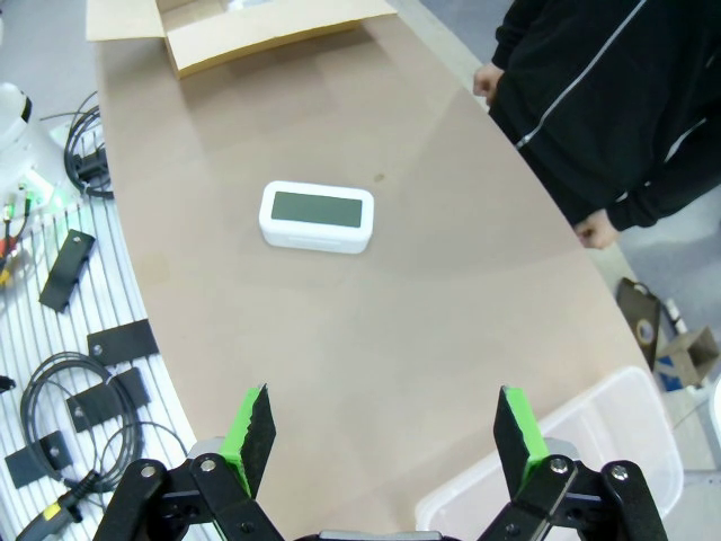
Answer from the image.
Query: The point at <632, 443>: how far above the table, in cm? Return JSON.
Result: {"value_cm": 3.4}
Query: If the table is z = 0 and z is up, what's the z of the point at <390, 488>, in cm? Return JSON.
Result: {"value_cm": 0.0}
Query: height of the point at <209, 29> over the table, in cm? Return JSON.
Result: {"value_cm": 11.0}
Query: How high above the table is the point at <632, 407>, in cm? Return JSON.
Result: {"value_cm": 6.0}
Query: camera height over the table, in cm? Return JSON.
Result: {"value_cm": 47.5}
